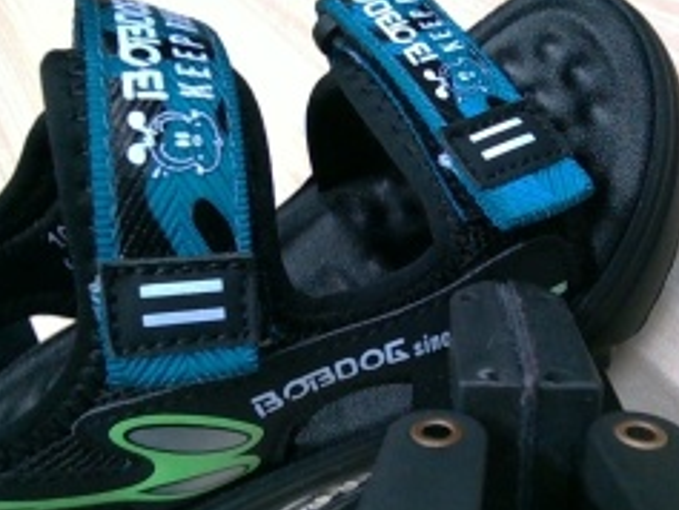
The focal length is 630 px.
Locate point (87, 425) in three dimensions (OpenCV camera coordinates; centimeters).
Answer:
(-4.0, 2.8, 10.7)

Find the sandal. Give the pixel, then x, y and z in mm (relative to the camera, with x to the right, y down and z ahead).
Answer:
[265, 299], at (-12, 8, 108)

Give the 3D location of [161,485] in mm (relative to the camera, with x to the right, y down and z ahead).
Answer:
(-30, 40, 111)

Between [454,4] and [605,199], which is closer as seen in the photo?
[605,199]

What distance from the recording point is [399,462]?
64 mm

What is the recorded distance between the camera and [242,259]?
106 mm

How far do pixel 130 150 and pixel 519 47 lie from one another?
9.3cm

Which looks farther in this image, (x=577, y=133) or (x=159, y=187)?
(x=577, y=133)

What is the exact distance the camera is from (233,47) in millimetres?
239

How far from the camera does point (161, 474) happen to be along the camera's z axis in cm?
11.1

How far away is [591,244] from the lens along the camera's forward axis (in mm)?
114

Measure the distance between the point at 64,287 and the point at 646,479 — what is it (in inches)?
5.01

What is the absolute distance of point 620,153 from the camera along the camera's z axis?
12.4 centimetres

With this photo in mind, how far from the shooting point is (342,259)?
15.9cm

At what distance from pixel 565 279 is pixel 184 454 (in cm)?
7.1

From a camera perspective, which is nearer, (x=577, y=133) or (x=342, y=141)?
(x=577, y=133)

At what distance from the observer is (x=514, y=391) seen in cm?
7.2

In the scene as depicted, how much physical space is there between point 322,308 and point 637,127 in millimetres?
75
